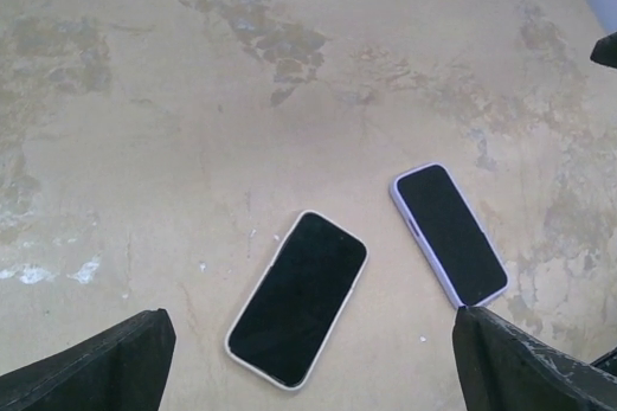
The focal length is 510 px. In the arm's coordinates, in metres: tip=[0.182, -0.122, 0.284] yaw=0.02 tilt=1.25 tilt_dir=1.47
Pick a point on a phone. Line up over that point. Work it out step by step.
Phone: at (280, 333)
Going straight down, the gripper lands at: (201, 395)
Offset right in the image ≈ 0.057 m
Offset up in the image ≈ 0.051 m
Image right, in the arm's axes = (cos(yaw), sin(yaw)) = (cos(0.02), sin(0.02)) = (1.000, 0.020)
Image up, in the arm's axes = (-sin(yaw), cos(yaw)) = (-0.020, 1.000)
Move = offset right × image right + offset up × image up = 0.057 × (1.000, 0.020) + 0.051 × (-0.020, 1.000) = (0.056, 0.052) m
Goal = tip + move = (0.182, -0.122) + (0.056, 0.052) = (0.238, -0.070) m
Distance to move = √(0.056² + 0.052²) = 0.076 m
Already lined up (within 0.02 m)? 0.076 ≥ 0.02, so no
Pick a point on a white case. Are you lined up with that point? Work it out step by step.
White case: at (394, 191)
Going straight down, the gripper lands at: (201, 395)
Offset right in the image ≈ 0.166 m
Offset up in the image ≈ 0.201 m
Image right, in the arm's axes = (cos(yaw), sin(yaw)) = (cos(0.02), sin(0.02)) = (1.000, 0.020)
Image up, in the arm's axes = (-sin(yaw), cos(yaw)) = (-0.020, 1.000)
Move = offset right × image right + offset up × image up = 0.166 × (1.000, 0.020) + 0.201 × (-0.020, 1.000) = (0.162, 0.204) m
Goal = tip + move = (0.182, -0.122) + (0.162, 0.204) = (0.344, 0.082) m
Distance to move = √(0.162² + 0.204²) = 0.260 m
Lined up (within 0.02 m)? 0.260 ≥ 0.02, so no
